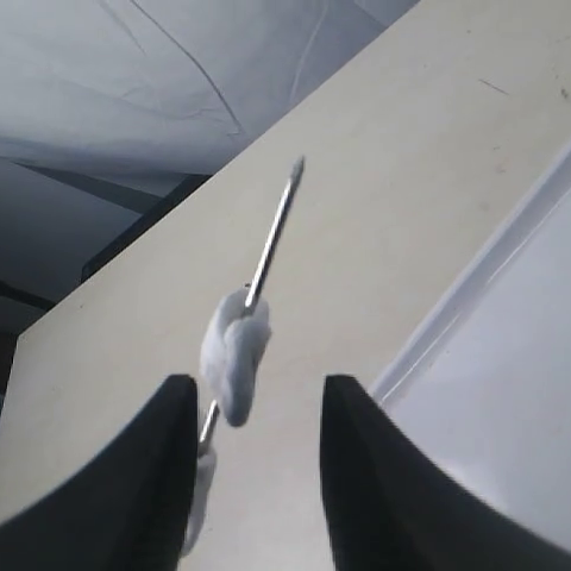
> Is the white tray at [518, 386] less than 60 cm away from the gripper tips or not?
yes
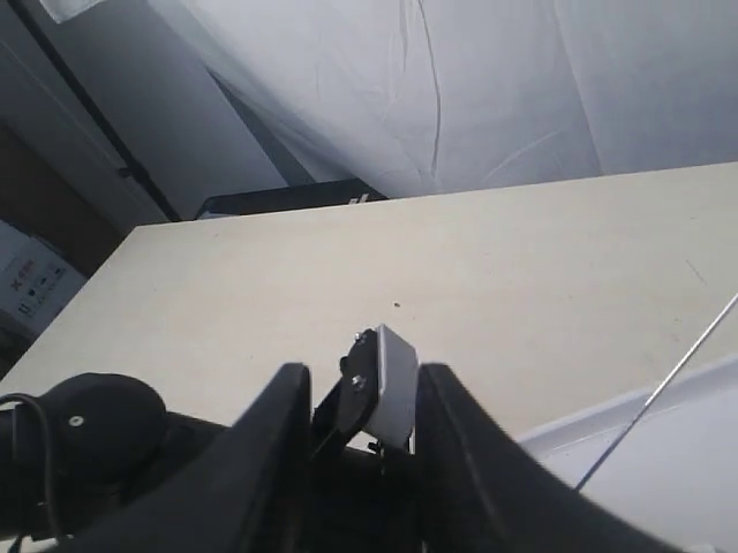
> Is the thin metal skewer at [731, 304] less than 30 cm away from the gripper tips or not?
no
